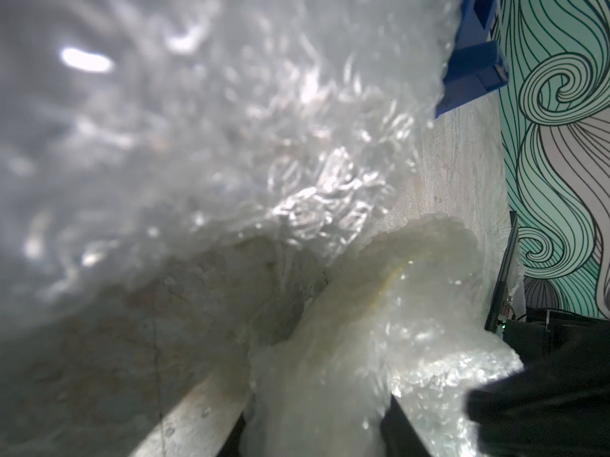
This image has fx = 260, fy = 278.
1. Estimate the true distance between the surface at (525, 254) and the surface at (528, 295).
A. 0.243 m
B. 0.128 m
B.
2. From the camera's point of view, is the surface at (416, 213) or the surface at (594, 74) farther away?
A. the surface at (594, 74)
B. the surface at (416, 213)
A.
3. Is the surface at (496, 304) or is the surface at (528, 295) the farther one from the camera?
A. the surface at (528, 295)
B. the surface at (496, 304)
A.
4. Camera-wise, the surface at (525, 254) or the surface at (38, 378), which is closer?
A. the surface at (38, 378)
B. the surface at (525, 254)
A.
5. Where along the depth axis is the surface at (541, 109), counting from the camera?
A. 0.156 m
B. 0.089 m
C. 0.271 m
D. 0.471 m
D.
